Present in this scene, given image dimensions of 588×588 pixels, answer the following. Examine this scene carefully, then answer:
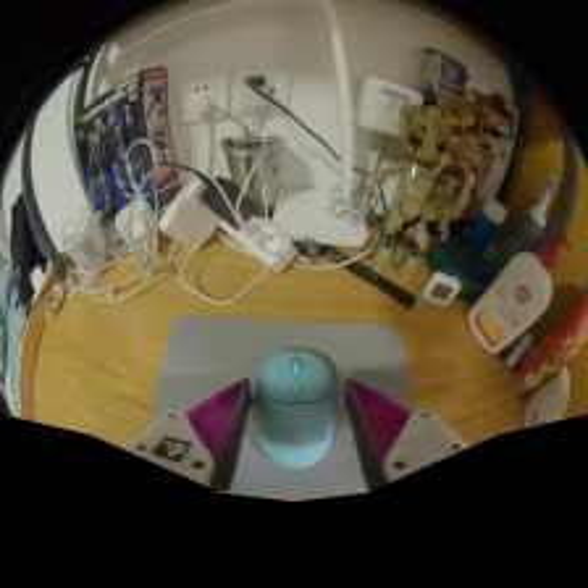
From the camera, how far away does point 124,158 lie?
0.243m

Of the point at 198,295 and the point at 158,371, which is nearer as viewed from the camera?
the point at 158,371

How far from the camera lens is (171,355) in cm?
21.5

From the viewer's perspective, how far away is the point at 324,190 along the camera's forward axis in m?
0.384

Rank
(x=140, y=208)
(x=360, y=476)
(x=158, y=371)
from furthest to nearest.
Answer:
(x=140, y=208), (x=158, y=371), (x=360, y=476)

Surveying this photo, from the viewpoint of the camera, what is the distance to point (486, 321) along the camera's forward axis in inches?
8.51

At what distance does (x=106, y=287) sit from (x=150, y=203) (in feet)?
0.527

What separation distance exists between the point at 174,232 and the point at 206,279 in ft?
0.254

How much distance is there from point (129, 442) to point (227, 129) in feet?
1.492

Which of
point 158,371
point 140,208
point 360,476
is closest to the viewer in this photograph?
point 360,476

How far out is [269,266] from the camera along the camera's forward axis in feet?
0.940

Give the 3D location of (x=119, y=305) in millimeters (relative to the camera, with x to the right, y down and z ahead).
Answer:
(-242, 17, 248)

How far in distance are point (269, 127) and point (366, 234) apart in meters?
0.234

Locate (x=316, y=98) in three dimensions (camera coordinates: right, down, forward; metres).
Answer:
(0.033, -0.297, 0.252)

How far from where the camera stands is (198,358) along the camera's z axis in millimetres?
217

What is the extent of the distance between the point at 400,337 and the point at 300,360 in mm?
123

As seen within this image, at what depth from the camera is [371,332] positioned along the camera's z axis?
0.799 feet

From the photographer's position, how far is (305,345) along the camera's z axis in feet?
0.763

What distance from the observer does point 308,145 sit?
324 millimetres

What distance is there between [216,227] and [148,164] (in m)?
0.174

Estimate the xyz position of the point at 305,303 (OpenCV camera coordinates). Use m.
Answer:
(0.013, 0.011, 0.265)

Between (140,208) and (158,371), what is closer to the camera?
(158,371)
